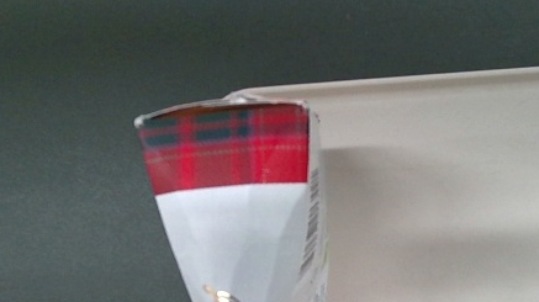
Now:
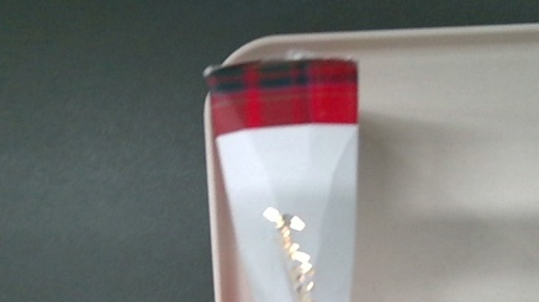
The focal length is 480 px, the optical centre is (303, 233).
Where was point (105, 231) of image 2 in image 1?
[111, 256]
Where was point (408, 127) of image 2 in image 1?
[366, 158]
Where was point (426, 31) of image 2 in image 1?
[376, 78]
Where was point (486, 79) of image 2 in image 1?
[429, 116]
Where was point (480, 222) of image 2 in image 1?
[431, 235]
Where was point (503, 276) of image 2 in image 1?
[453, 281]
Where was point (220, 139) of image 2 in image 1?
moved
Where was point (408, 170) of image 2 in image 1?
[368, 194]
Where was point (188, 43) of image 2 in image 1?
[178, 94]
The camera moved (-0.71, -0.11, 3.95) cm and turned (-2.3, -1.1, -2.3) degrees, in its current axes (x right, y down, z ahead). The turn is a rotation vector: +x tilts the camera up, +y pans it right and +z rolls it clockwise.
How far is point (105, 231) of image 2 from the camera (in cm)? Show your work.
Same point in image 1: (111, 256)
Lens distortion: small
Without the rotation = (111, 256) rotated by (2.3, 1.1, 2.3) degrees = (121, 229)
Disparity in x = 121 - 105 = 16 px
Pixels from centre = 121 - 303 = -182 px
Depth = (focal length * move right - pixels from centre * move ahead) / disparity = (480 * (-0.71) - (-182) * 3.95) / 16 = (-340.8 - (-718.9)) / 16 = 378.1 / 16 = 23.6 cm
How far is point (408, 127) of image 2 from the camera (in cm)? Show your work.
Same point in image 1: (366, 158)
Lens distortion: small
Without the rotation = (366, 158) rotated by (2.3, 1.1, 2.3) degrees = (379, 141)
Disparity in x = 379 - 408 = -29 px
Pixels from centre = 379 - 303 = 76 px
Depth = (focal length * move right - pixels from centre * move ahead) / disparity = (480 * (-0.71) - 76 * 3.95) / (-29) = (-340.8 - 300.2) / (-29) = -641 / (-29) = 22.1 cm
